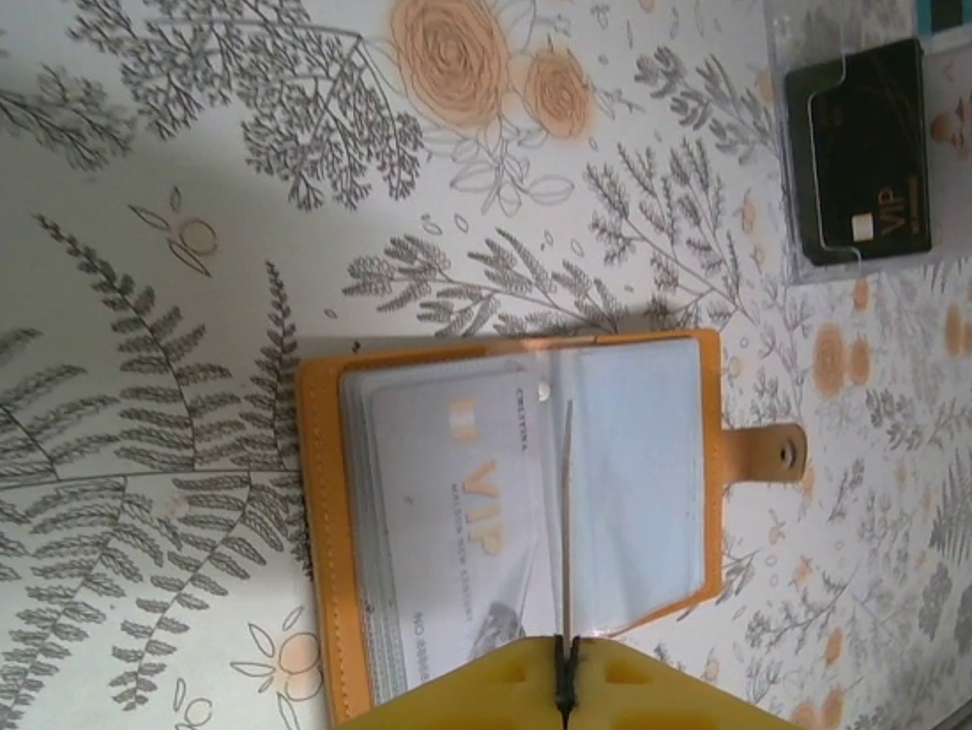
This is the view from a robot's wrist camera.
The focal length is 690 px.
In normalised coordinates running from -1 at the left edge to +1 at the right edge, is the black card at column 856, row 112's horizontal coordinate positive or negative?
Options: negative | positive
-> positive
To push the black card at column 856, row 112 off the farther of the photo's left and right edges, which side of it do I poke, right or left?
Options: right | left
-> right
